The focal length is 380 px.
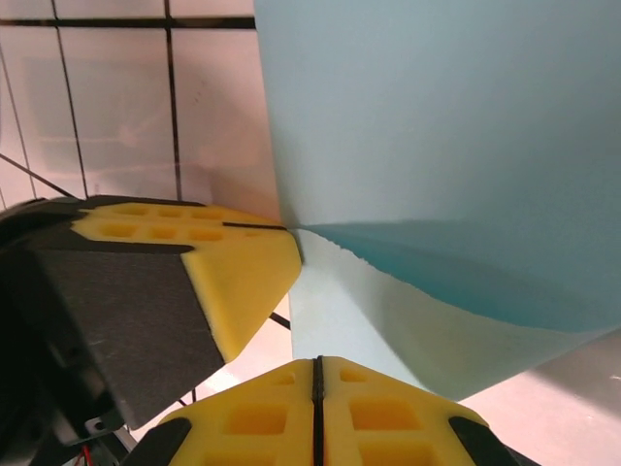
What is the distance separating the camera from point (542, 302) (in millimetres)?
86

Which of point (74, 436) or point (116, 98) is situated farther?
point (116, 98)

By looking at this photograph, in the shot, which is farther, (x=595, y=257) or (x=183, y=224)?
(x=183, y=224)

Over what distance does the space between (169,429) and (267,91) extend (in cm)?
9.6

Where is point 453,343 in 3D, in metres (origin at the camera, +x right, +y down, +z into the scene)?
(0.039, 0.029, 0.103)

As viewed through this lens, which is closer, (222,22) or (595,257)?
(595,257)

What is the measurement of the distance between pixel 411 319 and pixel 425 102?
0.059m

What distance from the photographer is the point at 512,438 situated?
100 millimetres

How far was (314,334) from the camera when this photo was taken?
0.449ft

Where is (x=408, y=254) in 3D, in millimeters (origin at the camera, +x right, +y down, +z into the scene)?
(27, 5, 104)

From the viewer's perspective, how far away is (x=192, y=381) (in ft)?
0.351

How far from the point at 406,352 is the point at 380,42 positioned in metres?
0.085

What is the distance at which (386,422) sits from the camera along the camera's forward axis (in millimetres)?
72

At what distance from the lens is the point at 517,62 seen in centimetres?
7.6

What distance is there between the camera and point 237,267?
0.105m

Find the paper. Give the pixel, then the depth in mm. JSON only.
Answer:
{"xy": [437, 117], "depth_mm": 89}

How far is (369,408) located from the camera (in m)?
0.071

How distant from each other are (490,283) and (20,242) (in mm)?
120
